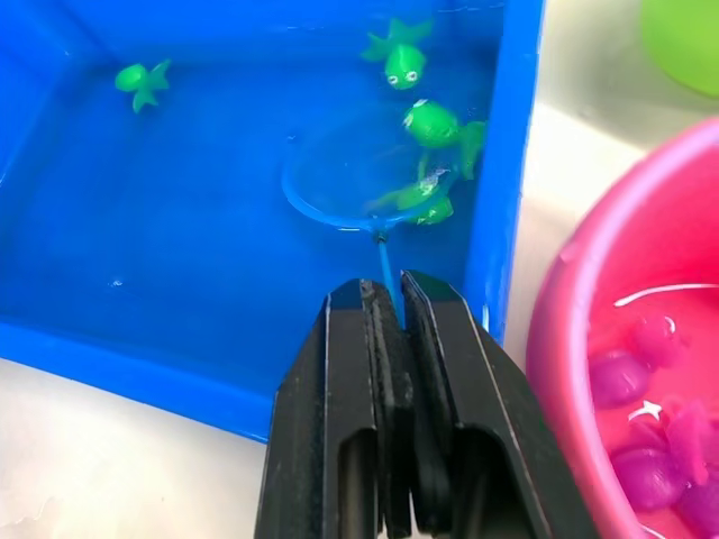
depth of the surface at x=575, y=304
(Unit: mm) 86 mm
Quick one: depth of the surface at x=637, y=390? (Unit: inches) 5.4 in
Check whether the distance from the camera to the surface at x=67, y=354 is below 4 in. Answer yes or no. no
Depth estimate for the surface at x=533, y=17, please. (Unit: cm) 12.7 cm
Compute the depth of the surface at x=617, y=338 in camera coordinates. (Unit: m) 0.144 m
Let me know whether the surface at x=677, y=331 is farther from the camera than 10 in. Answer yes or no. no
